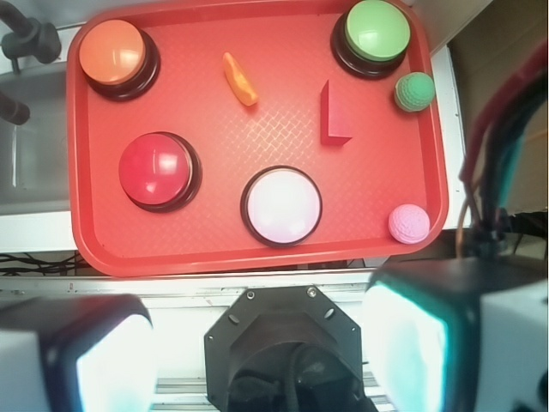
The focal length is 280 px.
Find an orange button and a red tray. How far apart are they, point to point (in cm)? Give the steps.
Orange button: pixel (113, 46), depth ~ 27.8 cm
Red tray: pixel (389, 166), depth ~ 30.7 cm
Difference in the image plane ~ 31.8 cm
Depth difference = 30.7 - 27.8 = 2.9 cm
Straight-line distance = sqrt(difference in the image plane**2 + depth difference**2) = sqrt(31.8**2 + 2.9**2) = 31.9 cm
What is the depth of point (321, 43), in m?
0.317
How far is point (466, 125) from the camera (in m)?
0.309
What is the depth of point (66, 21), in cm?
30.5
